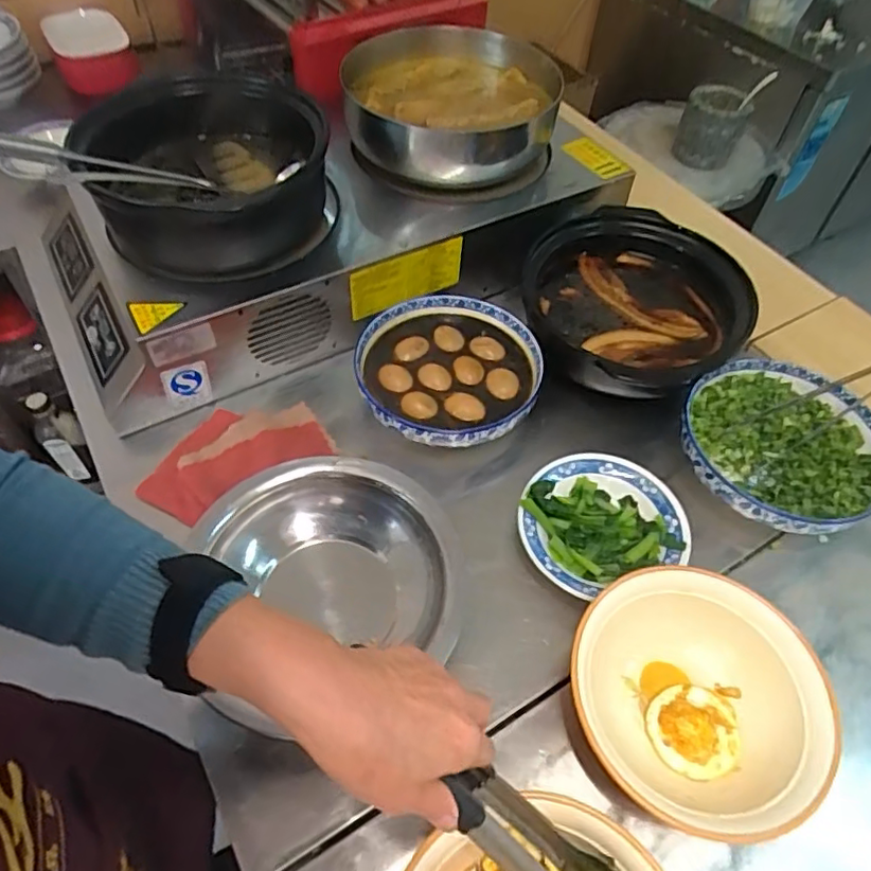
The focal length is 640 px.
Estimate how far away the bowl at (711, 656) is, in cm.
55.7
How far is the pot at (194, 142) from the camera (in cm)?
77.0
